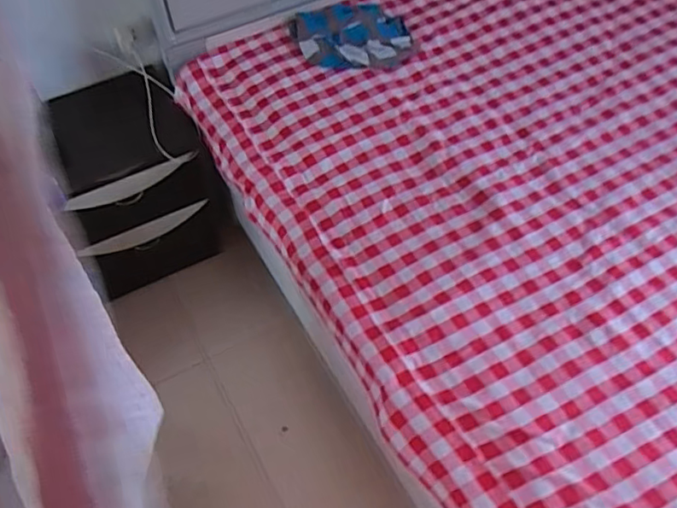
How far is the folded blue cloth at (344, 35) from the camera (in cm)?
133.9
